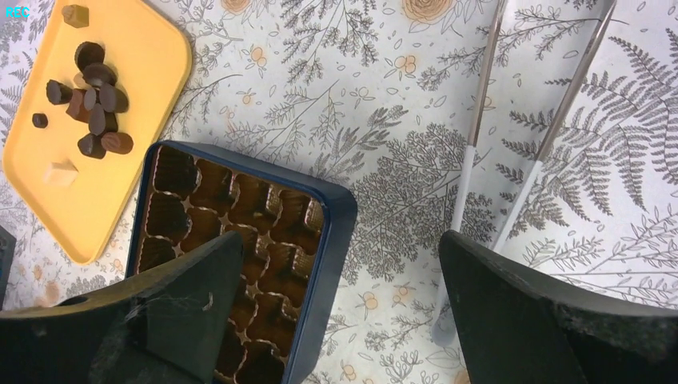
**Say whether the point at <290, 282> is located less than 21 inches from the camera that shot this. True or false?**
true

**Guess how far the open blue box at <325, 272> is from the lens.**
10.2 inches

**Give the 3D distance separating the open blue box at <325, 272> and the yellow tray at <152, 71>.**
11.4 inches

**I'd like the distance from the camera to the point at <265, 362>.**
11.0 inches

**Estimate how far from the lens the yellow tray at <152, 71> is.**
14.5 inches

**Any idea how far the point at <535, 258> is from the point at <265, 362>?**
8.7 inches

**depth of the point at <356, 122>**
11.3 inches

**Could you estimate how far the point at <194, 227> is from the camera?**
11.7 inches

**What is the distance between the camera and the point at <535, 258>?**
9.6 inches

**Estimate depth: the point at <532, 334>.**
3.0 inches

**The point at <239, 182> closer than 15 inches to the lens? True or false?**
true

